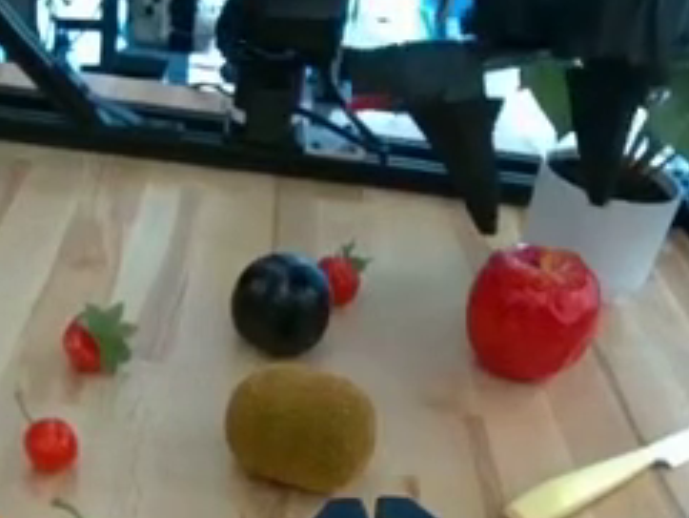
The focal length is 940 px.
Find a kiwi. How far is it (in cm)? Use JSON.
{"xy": [301, 413], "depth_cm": 43.2}
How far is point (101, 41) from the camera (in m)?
2.909
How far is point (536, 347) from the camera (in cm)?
53.0
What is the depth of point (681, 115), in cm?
52.7
